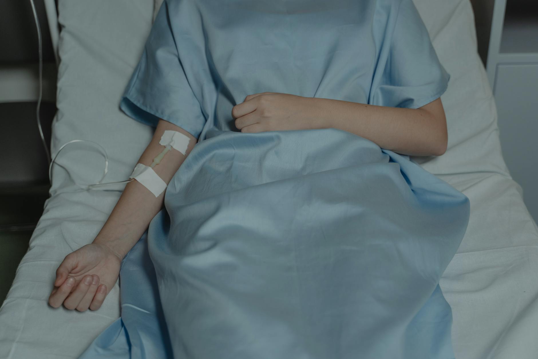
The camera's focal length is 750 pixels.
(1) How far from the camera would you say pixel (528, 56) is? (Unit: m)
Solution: About 1.58m
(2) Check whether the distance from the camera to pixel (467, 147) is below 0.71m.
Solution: No
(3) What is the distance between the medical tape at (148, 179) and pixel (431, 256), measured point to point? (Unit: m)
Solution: About 0.47m
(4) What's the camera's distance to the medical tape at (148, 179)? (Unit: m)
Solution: About 1.21m
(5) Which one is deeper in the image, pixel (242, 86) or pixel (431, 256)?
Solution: Pixel (242, 86)
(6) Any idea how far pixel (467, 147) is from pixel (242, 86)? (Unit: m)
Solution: About 0.44m
